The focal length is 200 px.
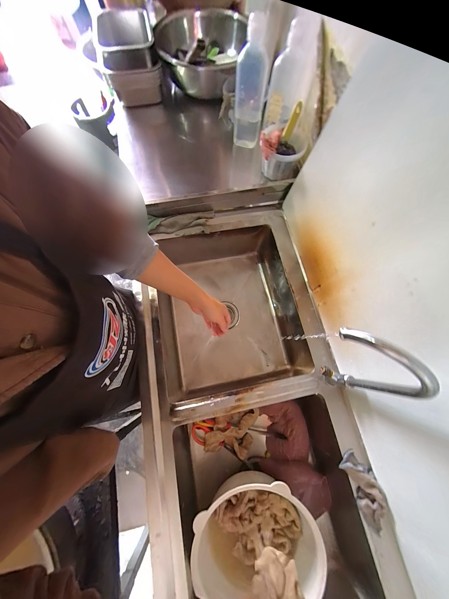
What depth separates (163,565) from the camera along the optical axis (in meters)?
0.40

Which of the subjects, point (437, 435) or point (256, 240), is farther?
point (256, 240)

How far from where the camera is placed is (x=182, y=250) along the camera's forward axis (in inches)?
28.65

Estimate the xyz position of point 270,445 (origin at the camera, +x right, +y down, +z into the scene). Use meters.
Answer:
(0.151, 0.483, 0.645)

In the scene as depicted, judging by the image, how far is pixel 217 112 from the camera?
0.69 metres

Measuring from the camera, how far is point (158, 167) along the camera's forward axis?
0.94 meters

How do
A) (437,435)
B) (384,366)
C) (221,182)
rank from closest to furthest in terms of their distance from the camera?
(437,435), (384,366), (221,182)

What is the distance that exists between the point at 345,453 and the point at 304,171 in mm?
757

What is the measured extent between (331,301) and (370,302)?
122mm

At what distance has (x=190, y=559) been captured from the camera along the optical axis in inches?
17.74

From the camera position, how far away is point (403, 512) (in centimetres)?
41.1

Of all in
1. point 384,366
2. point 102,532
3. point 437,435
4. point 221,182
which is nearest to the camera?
point 437,435

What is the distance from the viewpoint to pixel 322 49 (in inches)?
15.13

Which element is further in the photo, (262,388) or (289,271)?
(289,271)

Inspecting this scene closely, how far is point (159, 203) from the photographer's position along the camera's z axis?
612 mm

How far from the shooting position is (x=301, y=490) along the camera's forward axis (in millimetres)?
600

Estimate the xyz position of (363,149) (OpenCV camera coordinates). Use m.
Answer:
(0.369, -0.399, 0.520)

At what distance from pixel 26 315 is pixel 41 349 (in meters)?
0.03

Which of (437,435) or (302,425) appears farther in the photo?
(302,425)

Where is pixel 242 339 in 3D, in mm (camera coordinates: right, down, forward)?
(69, 156, 760)

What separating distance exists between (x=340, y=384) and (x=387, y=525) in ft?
1.07

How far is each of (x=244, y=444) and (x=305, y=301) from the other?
502 millimetres

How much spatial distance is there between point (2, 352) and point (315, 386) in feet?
1.96
